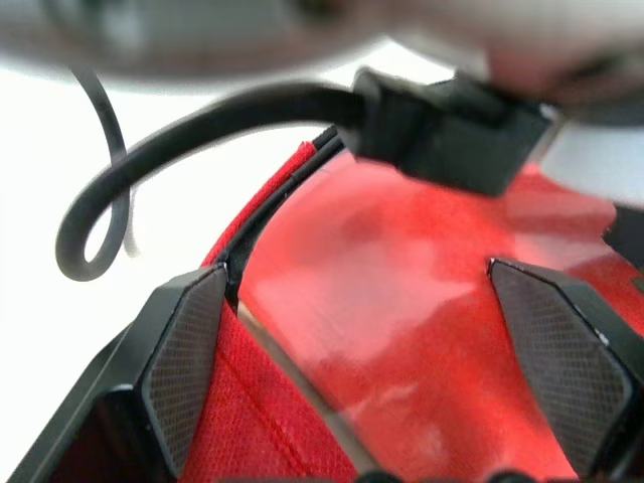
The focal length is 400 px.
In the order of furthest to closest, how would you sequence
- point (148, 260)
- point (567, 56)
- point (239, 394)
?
point (148, 260), point (239, 394), point (567, 56)

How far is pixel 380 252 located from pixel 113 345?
6.8cm

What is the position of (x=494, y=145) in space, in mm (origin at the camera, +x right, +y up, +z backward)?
(31, 17, -70)

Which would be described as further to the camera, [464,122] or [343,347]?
[343,347]

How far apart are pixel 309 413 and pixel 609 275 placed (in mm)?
86

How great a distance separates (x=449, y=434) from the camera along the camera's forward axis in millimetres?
88

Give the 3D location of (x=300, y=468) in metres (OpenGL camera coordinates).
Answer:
(-0.003, -0.045, -0.077)

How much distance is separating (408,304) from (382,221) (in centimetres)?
2.4

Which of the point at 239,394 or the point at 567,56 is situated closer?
the point at 567,56

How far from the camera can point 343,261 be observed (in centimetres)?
10.6

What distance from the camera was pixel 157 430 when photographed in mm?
62

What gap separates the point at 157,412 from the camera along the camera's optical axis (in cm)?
6.1

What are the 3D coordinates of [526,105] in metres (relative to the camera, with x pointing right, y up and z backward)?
(0.036, 0.024, -0.068)

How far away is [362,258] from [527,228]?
4.7 cm

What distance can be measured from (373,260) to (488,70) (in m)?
0.055

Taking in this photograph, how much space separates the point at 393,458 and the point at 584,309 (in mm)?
49

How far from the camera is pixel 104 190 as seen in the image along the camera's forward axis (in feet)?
0.256

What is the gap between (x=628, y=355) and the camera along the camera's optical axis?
6.0cm

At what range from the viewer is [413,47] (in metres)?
0.064

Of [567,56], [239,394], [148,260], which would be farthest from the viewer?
[148,260]

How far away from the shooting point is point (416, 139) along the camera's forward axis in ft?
0.228

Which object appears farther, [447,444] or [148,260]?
[148,260]

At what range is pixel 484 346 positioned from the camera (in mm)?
97
